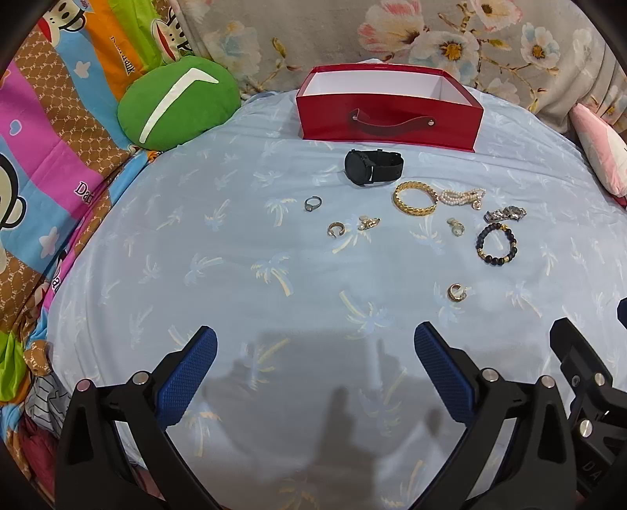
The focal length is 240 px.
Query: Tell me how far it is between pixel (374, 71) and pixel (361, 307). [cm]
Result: 55.4 cm
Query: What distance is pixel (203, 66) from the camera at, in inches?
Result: 19.2 in
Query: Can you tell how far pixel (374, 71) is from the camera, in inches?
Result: 17.5 in
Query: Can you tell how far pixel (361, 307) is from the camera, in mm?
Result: 204 mm
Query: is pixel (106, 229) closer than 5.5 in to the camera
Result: nope
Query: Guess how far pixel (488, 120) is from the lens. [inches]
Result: 16.5 in
